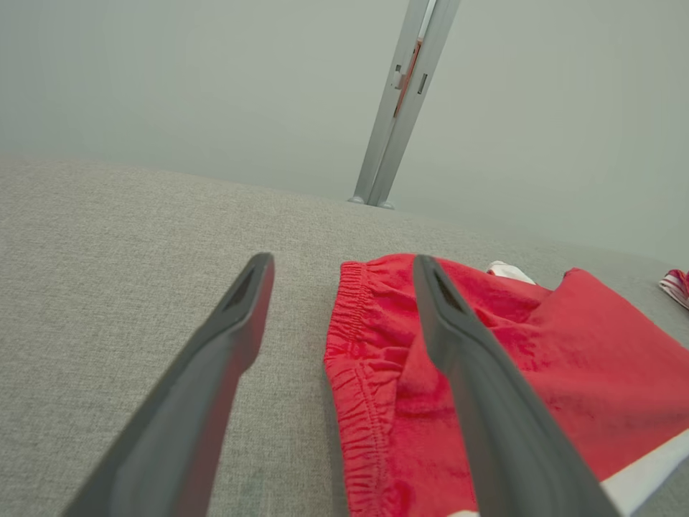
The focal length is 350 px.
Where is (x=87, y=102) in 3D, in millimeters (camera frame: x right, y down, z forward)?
(-459, -280, 584)

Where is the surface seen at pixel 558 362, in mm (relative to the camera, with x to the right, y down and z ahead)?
(129, 63, 215)

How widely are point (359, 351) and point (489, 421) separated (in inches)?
5.38

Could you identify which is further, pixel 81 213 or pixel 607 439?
pixel 81 213

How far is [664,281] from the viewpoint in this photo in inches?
17.46

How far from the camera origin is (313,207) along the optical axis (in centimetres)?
38.9

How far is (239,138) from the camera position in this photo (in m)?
0.648

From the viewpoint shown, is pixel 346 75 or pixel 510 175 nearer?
pixel 346 75

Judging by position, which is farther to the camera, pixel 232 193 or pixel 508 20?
pixel 508 20

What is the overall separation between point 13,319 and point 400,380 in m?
0.218

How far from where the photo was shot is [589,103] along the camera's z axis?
0.672 metres

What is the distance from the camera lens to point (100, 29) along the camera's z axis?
52.2cm

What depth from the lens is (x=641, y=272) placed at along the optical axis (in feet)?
1.569

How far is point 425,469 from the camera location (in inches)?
6.23

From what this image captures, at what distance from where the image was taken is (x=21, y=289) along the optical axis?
0.669 ft

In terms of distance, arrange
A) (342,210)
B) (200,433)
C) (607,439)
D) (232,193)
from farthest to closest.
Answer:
1. (342,210)
2. (232,193)
3. (607,439)
4. (200,433)

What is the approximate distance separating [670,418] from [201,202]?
39.1 centimetres

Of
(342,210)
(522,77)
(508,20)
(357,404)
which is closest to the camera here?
(357,404)

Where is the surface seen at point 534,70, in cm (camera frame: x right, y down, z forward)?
(34.8, -34.5, 62.7)

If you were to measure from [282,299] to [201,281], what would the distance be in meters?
0.059

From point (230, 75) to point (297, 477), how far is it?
62.0 centimetres

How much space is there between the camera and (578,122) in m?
0.692

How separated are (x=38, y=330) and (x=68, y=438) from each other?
0.071 metres
